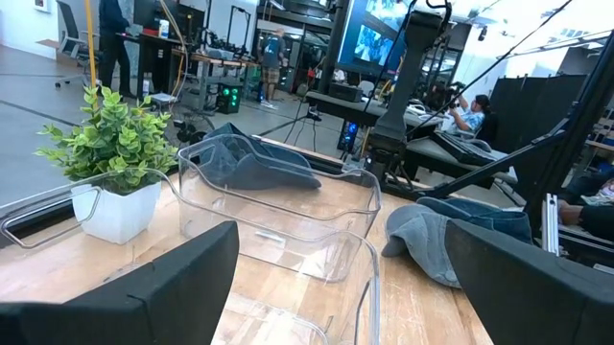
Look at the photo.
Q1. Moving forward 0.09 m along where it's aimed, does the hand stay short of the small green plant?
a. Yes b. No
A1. a. Yes

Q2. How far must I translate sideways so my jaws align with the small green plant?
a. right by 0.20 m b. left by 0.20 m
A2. b. left by 0.20 m

